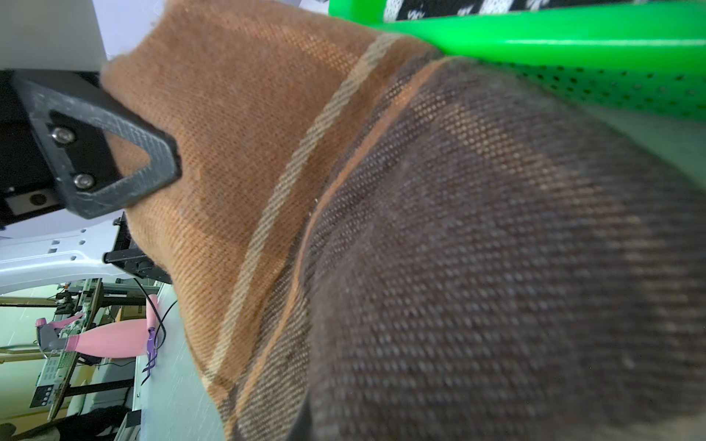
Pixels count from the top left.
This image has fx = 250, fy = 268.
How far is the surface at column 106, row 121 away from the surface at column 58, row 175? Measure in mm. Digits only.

56

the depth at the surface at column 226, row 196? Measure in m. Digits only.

0.092

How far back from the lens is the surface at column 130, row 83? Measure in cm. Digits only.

10.2

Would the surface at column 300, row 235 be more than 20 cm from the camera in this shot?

No.

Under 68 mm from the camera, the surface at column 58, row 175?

No.

